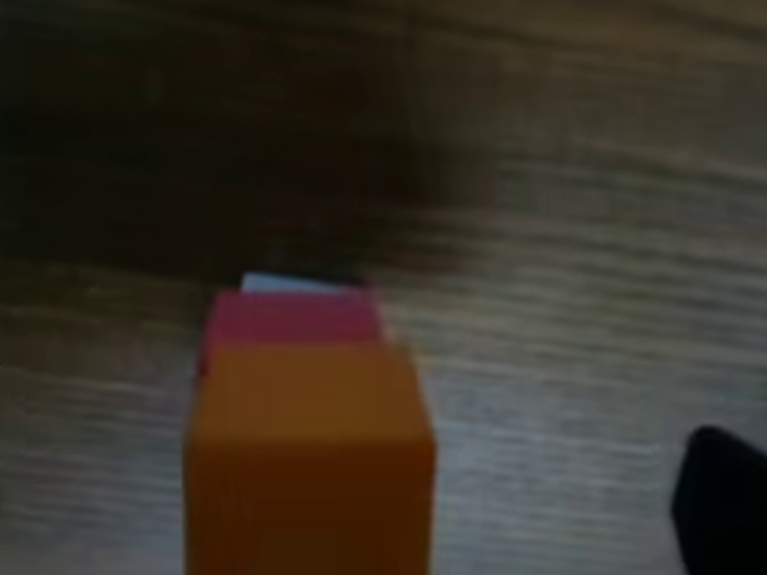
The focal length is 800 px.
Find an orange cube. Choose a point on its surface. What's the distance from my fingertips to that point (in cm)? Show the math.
Where the fingertips would meet: pixel (324, 476), depth ≈ 9.6 cm
Orange cube: pixel (308, 438), depth ≈ 8.0 cm
Forward = object depth − fingertip depth = 8.0 − 9.6 = -1.6 cm
Right of the fingertips ≈ -0.2 cm
Down from the fingertips ≈ -1.0 cm
Distance = √(forward² + right² + down²) = √((-1.6)² + (-0.2)² + (-1.0)²) = 1.9 cm
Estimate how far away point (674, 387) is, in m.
0.164
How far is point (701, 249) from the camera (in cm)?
15.9
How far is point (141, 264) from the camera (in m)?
0.156
